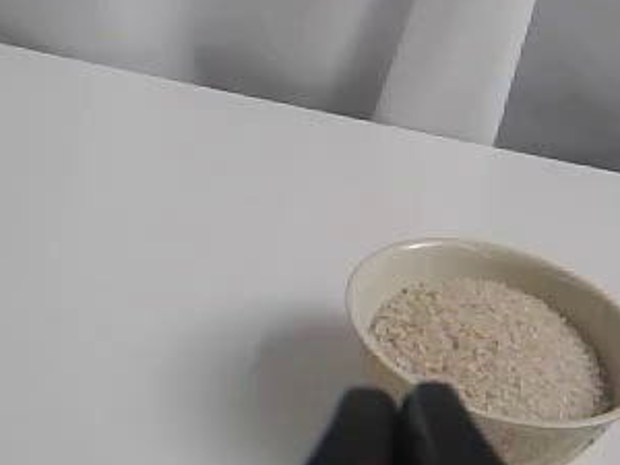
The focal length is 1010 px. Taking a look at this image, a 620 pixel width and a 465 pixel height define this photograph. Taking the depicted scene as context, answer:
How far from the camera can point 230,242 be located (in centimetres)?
52.3

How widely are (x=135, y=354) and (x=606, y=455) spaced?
203 millimetres

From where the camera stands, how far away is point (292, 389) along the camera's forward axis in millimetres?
427

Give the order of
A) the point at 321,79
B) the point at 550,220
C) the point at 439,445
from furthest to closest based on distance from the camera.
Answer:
the point at 321,79 > the point at 550,220 > the point at 439,445

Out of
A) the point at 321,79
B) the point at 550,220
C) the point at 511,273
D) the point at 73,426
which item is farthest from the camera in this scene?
the point at 321,79

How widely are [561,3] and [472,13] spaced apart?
0.218 feet

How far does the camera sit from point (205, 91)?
68.4cm

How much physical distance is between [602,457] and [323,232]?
0.644 feet

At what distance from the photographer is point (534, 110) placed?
0.71m

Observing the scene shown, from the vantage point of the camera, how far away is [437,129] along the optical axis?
699mm

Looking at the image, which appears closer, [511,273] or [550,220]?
[511,273]

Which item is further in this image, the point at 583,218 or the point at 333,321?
the point at 583,218

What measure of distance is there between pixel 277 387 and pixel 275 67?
1.104ft

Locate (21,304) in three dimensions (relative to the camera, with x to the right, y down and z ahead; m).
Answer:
(-0.123, 0.031, 0.449)

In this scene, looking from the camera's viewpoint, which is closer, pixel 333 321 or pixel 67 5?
pixel 333 321

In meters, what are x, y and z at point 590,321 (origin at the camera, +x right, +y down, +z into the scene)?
(0.123, 0.039, 0.439)

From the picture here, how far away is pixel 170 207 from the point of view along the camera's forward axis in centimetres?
54.4

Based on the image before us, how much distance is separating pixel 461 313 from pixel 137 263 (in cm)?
15.9

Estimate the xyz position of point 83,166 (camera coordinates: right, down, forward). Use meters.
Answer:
(-0.122, -0.036, 0.566)

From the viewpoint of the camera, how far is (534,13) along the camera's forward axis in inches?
26.22

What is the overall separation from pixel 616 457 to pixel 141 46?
1.418 ft

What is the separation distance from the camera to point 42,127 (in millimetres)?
597

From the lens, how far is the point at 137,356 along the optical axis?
43.1cm
